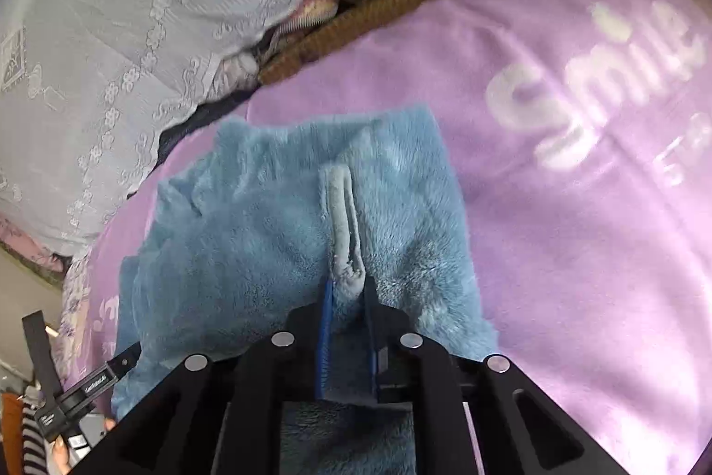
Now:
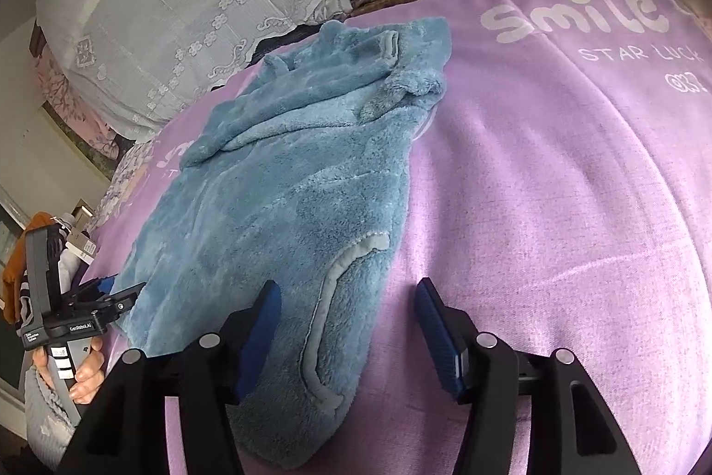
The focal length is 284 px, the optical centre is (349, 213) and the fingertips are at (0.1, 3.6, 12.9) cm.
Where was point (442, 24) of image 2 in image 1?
[427, 129]
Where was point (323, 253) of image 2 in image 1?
out of view
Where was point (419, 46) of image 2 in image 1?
[406, 211]
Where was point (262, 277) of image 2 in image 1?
out of view
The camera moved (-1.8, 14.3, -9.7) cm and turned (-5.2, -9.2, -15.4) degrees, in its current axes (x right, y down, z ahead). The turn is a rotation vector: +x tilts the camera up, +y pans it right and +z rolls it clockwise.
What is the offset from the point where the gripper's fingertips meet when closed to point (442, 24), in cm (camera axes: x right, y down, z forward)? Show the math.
Match in image 1: (427, 129)
Lens distortion: too large to triangulate
Depth by eye: about 23.2 cm
Right of the camera: about 9.5 cm
Down from the camera: about -19.3 cm
Offset = (right, down, depth) - fingertips = (9.5, -19.3, 23.2) - (0.1, 3.6, 12.9) = (9.4, -22.9, 10.3) cm
Is that point where the fingertips would close? no
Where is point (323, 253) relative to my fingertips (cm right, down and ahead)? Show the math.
Match in image 1: out of view, so can't triangulate
Depth by eye: about 13.2 cm
Right of the camera = (x - centre x) * depth / focal length = (323 - 349) * 13.2 / 284 = -1.2 cm
Down from the camera = (y - centre y) * depth / focal length = (253 - 213) * 13.2 / 284 = 1.9 cm
Offset = (right, down, depth) - fingertips = (-1.2, 1.9, 13.2) - (0.1, 3.6, 12.9) = (-1.3, -1.7, 0.3) cm
Is that point where the fingertips would close? maybe
